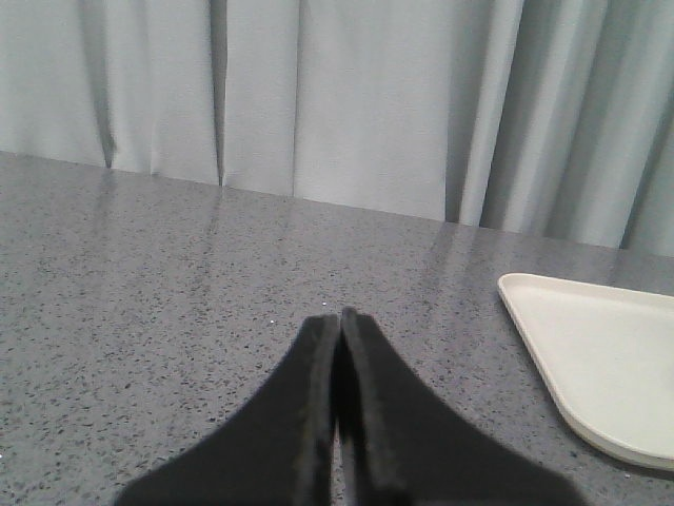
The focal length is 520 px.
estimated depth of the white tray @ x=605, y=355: 14.1 inches.
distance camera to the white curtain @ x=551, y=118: 23.8 inches.
